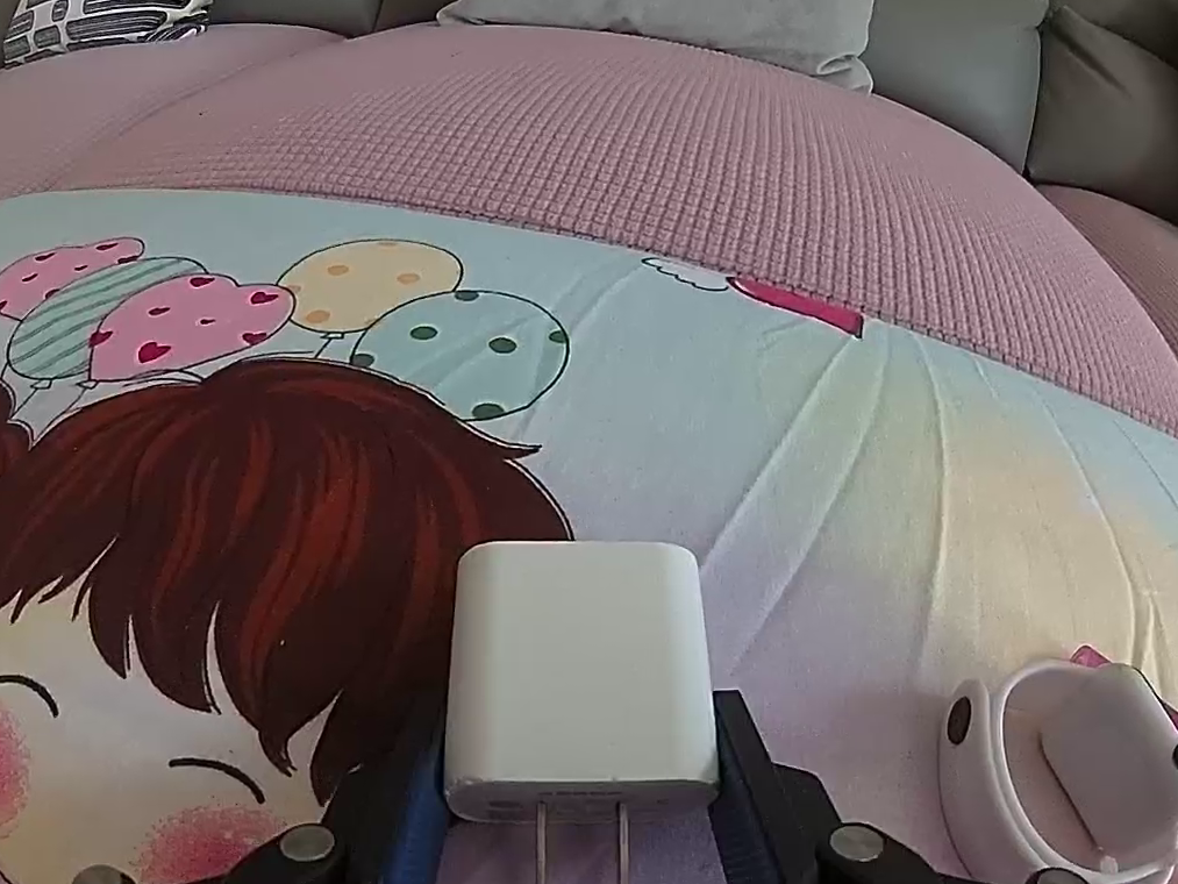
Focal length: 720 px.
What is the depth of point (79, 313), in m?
0.182
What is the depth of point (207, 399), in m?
0.161
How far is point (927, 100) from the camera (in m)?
0.600
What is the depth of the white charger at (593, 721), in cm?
10.4
